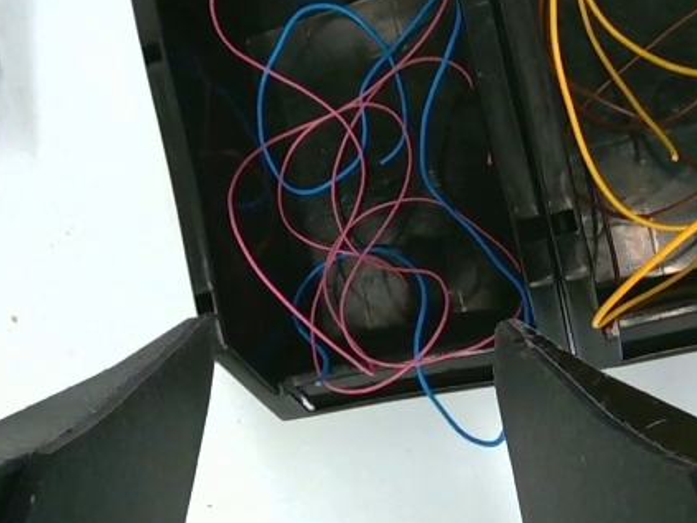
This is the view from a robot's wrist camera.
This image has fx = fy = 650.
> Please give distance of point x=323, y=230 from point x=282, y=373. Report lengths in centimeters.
7.3 centimetres
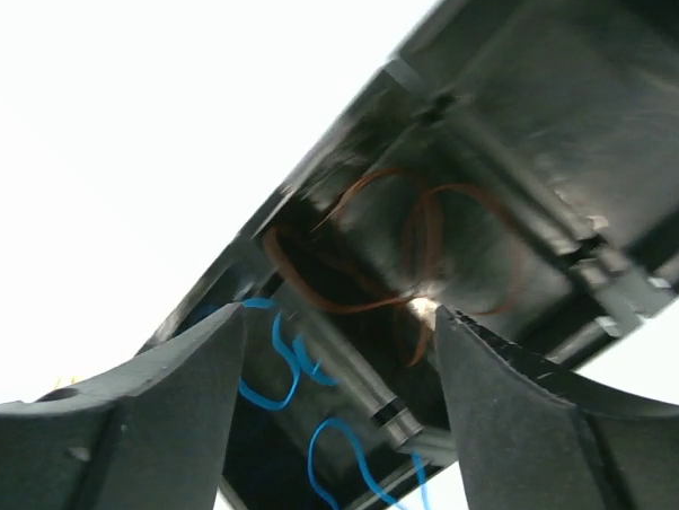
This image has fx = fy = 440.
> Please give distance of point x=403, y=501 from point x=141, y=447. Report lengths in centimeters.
27.9 centimetres
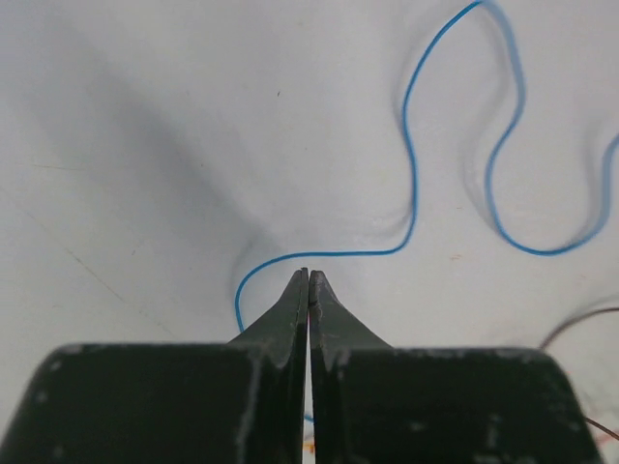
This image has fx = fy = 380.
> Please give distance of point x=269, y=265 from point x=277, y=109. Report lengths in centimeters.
7.5 centimetres
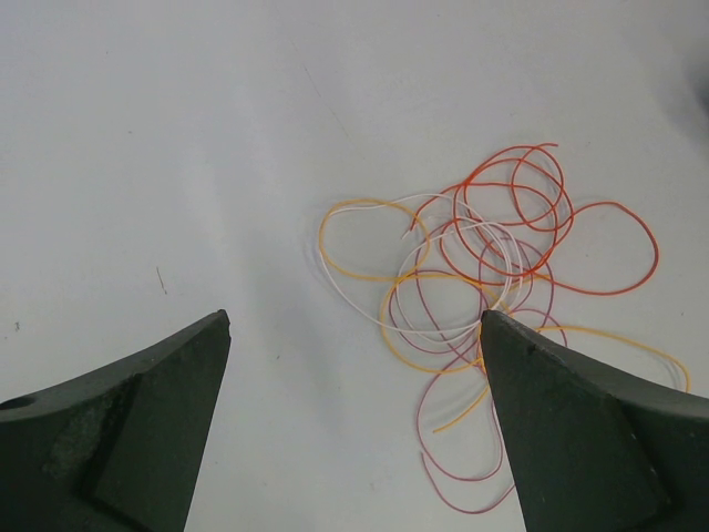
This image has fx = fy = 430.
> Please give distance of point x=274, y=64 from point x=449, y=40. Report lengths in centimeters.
15.9 centimetres
